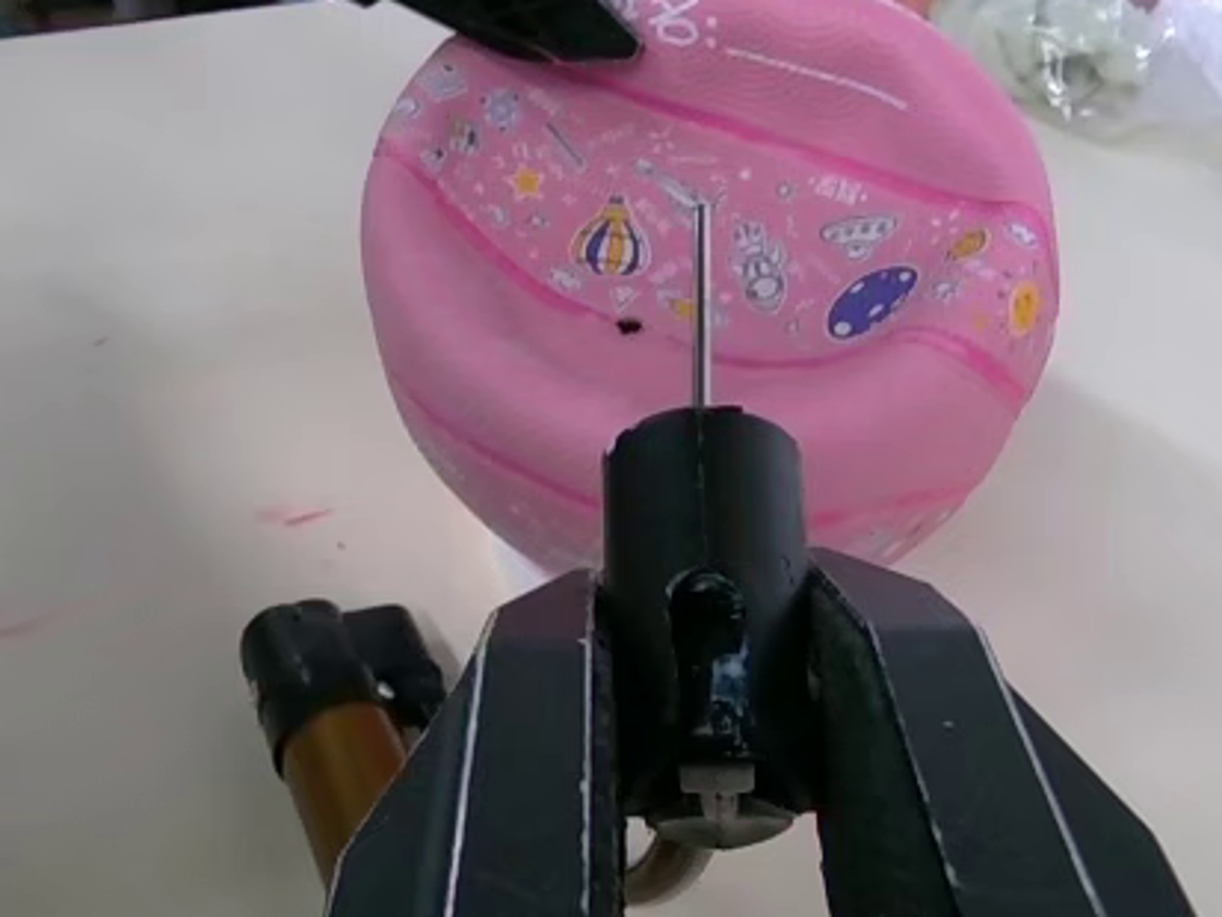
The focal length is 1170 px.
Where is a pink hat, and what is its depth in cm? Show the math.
Location: (871, 173)
Edge pixels: (365, 266), (1051, 253)
Span in the image = sqrt((1051 - 365)^2 + (266 - 253)^2) = 686 px
Actual span: about 14.7 cm
Distance = focal length * actual span / span in the image = 1170 * 14.7 / 686 = 25.1 cm
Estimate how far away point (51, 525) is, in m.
0.352
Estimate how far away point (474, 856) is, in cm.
6.2
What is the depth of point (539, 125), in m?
0.273
